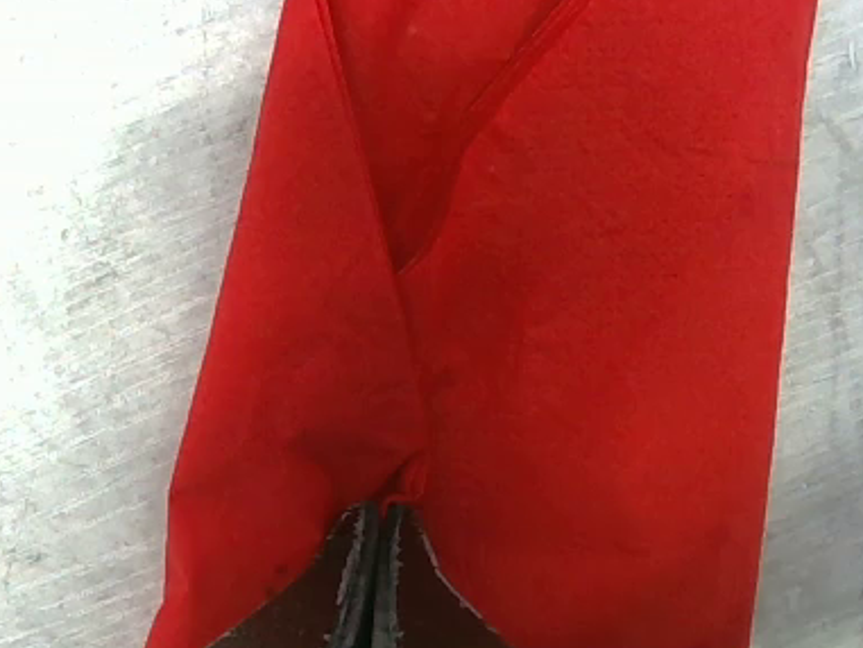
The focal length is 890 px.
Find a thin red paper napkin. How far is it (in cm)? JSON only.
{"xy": [501, 309], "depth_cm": 14.2}
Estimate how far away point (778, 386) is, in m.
0.154
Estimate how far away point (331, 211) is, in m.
0.130
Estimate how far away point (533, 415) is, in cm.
14.7
